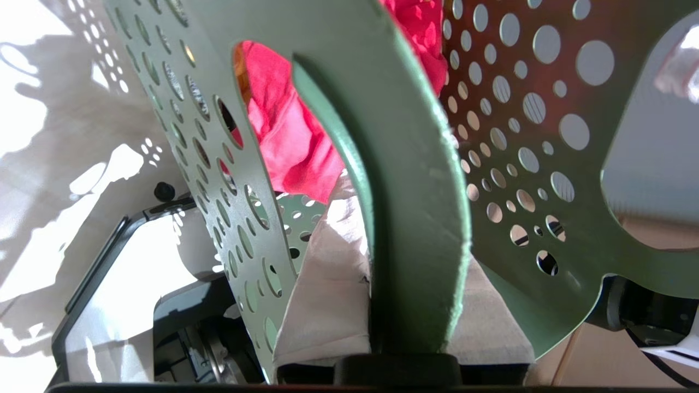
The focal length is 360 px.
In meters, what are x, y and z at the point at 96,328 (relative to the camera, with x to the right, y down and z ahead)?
(-0.308, 0.156, 0.428)

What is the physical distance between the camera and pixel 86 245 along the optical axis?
60.3 cm

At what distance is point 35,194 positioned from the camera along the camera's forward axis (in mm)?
551

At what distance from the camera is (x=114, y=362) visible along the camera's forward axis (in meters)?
0.45

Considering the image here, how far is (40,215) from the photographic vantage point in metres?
0.56

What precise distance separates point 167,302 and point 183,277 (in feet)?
0.14

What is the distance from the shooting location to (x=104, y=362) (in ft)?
1.45

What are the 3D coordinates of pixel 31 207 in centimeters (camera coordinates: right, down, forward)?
(-49.7, 1.1, 55.0)

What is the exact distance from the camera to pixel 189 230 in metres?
0.47

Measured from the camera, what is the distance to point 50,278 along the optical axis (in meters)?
0.58

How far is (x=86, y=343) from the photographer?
1.385 ft

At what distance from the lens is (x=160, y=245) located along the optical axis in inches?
17.79

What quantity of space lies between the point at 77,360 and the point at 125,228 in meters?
0.17

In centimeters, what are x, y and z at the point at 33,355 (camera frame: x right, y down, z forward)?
(-52.7, 26.0, 58.7)
